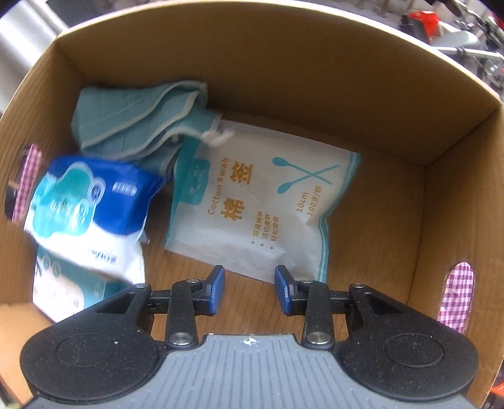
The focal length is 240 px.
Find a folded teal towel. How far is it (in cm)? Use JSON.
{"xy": [135, 125], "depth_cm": 17.3}
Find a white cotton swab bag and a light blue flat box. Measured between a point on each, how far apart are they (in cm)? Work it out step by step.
White cotton swab bag: pixel (261, 201), depth ~ 16.9 cm
Light blue flat box: pixel (59, 289), depth ~ 15.4 cm
Difference across the image ~ 19.7 cm
Depth difference = 16.9 - 15.4 = 1.5 cm
Straight-line distance = sqrt(difference across the image**2 + depth difference**2) = sqrt(19.7**2 + 1.5**2) = 19.8 cm
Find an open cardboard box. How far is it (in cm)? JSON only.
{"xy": [315, 63], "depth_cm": 11.8}
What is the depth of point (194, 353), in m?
0.053
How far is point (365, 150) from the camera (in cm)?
17.9
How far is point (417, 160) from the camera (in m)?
0.166
